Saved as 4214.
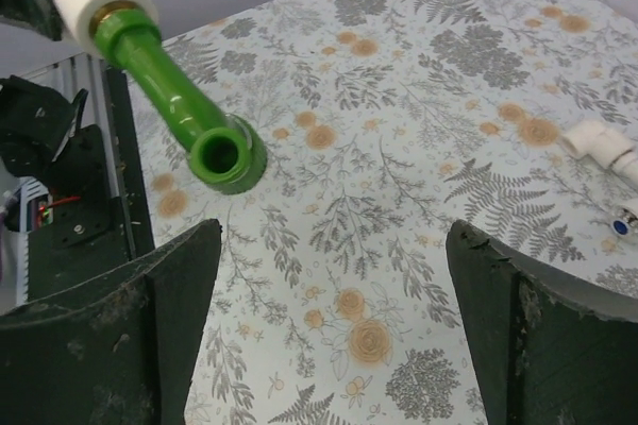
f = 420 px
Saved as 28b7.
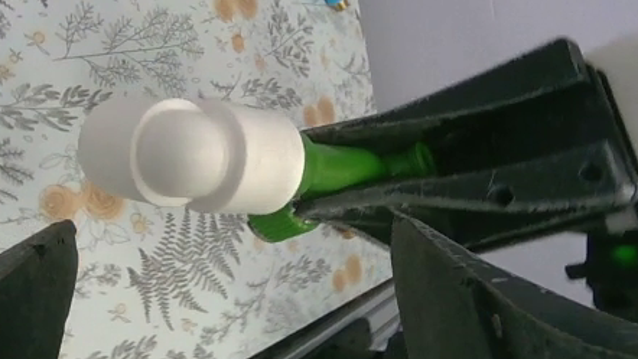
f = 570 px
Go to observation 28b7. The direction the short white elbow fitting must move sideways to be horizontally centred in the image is right.
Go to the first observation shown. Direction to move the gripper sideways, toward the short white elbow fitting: right.
